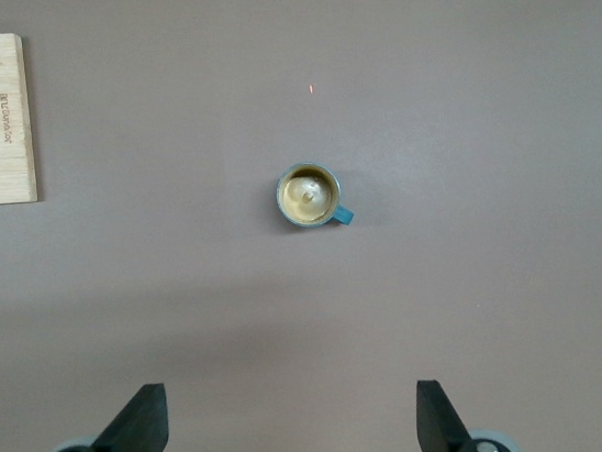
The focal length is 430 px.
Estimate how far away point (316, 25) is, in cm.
62.0
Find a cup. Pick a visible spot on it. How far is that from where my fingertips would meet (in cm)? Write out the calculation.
Where the fingertips would meet: at (292, 389), depth ≈ 16.4 cm
Cup: at (309, 188), depth ≈ 63.1 cm
Ahead = object depth - fingertip depth = 63.1 - 16.4 = 46.7 cm
Right of the fingertips ≈ -0.5 cm
Down from the fingertips ≈ -12.8 cm
Distance = √(ahead² + right² + down²) = √(46.7² + (-0.5)² + (-12.8)²) = 48.4 cm
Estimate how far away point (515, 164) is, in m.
0.637
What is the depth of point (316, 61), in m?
0.623
